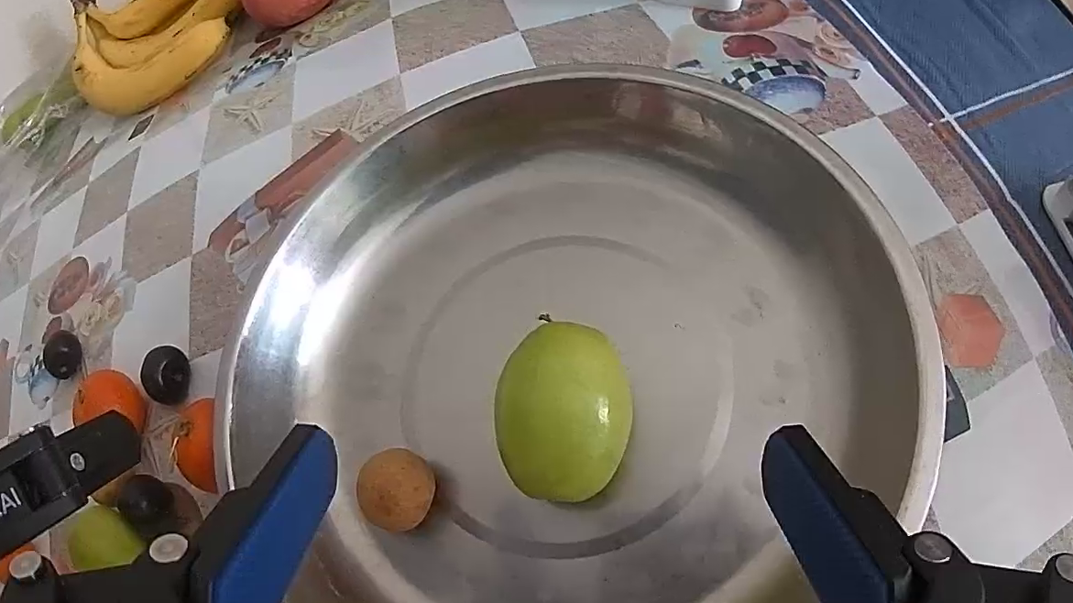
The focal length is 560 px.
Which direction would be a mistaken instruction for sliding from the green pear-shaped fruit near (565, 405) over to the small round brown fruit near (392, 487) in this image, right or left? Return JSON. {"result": "right"}
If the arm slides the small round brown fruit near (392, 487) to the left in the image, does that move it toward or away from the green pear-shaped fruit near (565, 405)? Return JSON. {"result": "away from"}
